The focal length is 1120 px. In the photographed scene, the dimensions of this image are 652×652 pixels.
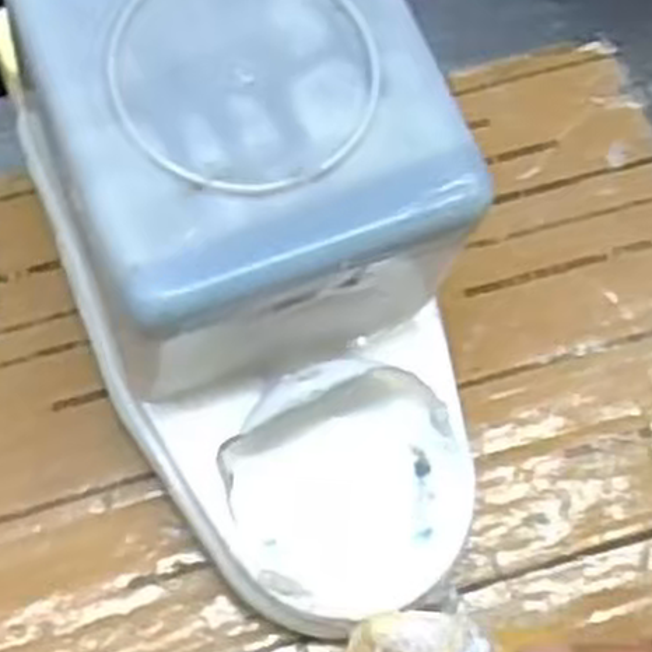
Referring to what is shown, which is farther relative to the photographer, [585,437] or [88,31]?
[585,437]

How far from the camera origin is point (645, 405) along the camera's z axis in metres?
0.373

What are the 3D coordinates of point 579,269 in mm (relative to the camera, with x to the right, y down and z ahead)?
(86, -20, 389)

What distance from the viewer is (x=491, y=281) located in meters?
0.383

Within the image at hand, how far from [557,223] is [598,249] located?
0.016 meters

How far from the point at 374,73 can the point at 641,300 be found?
15.6cm

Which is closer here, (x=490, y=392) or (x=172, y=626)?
(x=172, y=626)

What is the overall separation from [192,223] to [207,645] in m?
0.137

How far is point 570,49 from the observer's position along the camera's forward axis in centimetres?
42.1

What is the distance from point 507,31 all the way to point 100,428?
214 millimetres

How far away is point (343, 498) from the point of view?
322mm

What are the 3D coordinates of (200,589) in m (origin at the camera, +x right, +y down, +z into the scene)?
(-0.037, 0.078, 0.335)

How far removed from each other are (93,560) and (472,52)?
0.226 m

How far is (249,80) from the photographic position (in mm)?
272

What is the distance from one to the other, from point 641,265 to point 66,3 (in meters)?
0.218

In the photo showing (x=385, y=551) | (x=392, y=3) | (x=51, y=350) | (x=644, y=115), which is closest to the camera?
(x=392, y=3)

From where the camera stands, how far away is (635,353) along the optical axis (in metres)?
0.381

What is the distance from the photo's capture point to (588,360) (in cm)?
37.7

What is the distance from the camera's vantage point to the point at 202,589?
33.6 centimetres

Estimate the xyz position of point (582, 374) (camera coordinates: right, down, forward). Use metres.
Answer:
(0.083, 0.015, 0.375)

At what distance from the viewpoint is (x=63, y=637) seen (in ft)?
1.082

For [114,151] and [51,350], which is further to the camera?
[51,350]

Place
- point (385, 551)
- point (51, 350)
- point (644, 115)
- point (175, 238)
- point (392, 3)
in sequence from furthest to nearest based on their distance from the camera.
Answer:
1. point (644, 115)
2. point (51, 350)
3. point (385, 551)
4. point (392, 3)
5. point (175, 238)
